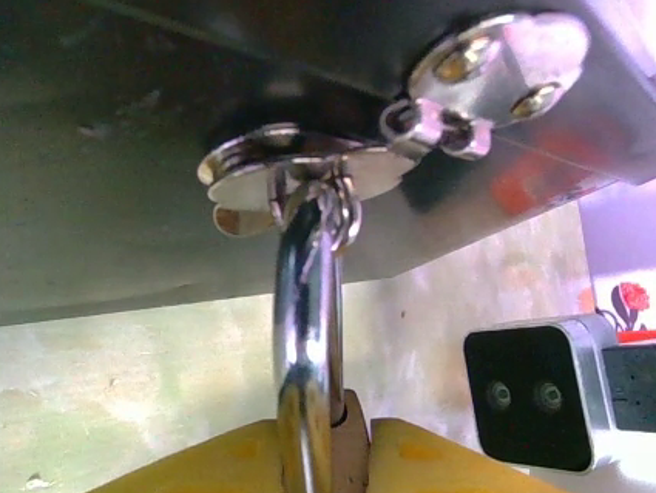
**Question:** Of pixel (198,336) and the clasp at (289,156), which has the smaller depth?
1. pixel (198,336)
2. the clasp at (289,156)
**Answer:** 2

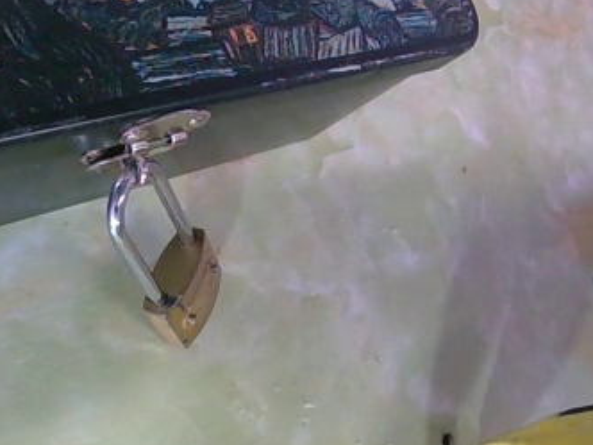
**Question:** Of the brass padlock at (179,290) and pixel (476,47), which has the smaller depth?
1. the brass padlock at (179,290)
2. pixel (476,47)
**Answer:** 1

